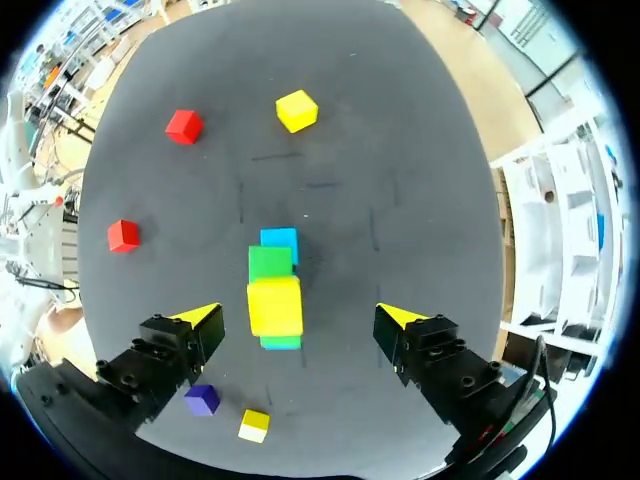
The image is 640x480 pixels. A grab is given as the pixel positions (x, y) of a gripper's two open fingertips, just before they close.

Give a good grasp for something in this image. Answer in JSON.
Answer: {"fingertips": [[167, 141], [211, 120]]}

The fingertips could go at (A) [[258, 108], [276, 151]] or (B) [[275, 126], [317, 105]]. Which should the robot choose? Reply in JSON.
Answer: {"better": "B", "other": "misses"}

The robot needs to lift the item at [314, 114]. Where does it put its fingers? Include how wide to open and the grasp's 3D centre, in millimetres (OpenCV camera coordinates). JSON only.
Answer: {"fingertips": [[281, 97], [309, 139]], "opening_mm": 70, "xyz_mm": [-14, -129, 208]}

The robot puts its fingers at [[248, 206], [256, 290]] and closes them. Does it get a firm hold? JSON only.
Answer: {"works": false, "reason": "finger_hits_object"}

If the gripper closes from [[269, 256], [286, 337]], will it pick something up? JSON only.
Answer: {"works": true}

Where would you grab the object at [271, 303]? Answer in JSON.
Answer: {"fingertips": [[245, 297], [318, 297]]}

